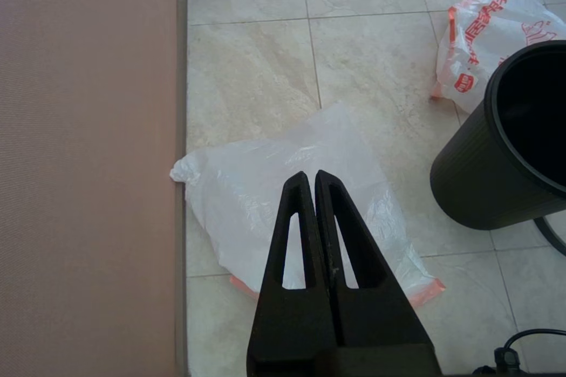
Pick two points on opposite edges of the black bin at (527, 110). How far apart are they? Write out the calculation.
Actual size ≈ 25.8 cm
Edge pixels: (527, 47), (527, 219)
Size in pixels = 219 - 47 = 172 px
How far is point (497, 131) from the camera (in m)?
0.456
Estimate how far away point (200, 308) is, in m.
0.661
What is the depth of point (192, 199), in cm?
60.3
